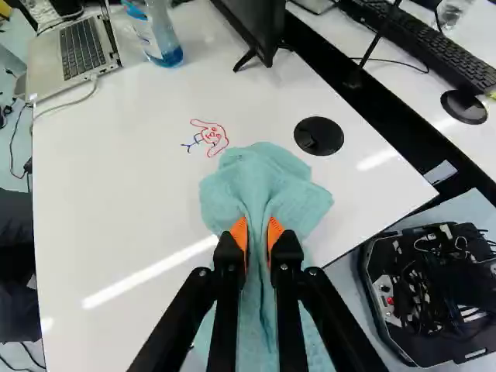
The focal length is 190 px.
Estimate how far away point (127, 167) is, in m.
0.321
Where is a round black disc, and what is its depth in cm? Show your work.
Pixel: (318, 137)
Endpoints: (294, 136), (343, 136)
Size in the image = 343 - 294 = 49 px
Actual size ≈ 8.8 cm
Distance = focal length * actual size / size in the image = 190 * 8.8 / 49 = 34.1 cm
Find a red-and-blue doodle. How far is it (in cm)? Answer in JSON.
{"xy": [211, 137], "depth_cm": 34.1}
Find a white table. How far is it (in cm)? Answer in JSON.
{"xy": [115, 193], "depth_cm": 30.1}
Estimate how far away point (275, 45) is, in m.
0.328
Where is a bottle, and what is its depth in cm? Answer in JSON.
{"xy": [160, 35], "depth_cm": 36.9}
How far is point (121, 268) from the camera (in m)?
0.254
